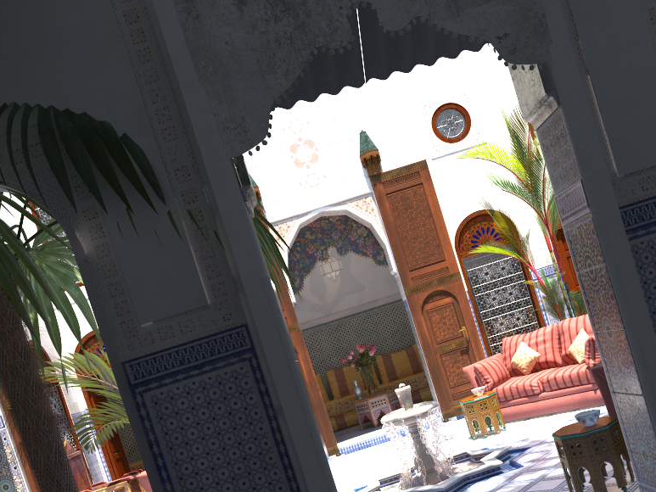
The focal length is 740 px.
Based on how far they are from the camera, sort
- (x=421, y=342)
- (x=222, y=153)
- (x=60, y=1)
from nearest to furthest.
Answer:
(x=222, y=153) < (x=60, y=1) < (x=421, y=342)

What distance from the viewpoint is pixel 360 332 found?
31.5ft

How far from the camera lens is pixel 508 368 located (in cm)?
644

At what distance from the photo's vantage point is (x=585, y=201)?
2.52m

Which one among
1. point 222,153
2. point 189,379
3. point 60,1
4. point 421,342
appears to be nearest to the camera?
point 222,153

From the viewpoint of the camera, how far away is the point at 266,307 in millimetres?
2427

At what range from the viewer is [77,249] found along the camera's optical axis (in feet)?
8.69

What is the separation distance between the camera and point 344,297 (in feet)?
31.7

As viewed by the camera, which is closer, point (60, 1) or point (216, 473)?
point (216, 473)

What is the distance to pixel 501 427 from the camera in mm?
5873

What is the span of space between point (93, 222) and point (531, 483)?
2593 millimetres

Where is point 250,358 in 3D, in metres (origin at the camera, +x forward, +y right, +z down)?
(2.68, -0.28, 0.40)

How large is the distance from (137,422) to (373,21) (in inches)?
76.1

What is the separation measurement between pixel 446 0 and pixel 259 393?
4.76 feet

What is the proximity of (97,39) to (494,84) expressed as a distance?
18.0 ft

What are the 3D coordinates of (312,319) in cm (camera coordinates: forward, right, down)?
(962, -20, 94)

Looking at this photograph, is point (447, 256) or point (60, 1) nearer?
point (60, 1)

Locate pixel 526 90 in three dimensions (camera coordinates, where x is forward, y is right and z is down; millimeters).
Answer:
(2723, 691, -530)

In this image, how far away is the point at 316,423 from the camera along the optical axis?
2487mm

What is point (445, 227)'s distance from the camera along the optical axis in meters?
7.40

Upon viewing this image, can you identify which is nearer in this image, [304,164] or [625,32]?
[625,32]

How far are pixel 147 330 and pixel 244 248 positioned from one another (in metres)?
0.54

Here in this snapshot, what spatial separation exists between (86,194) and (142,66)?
50 centimetres
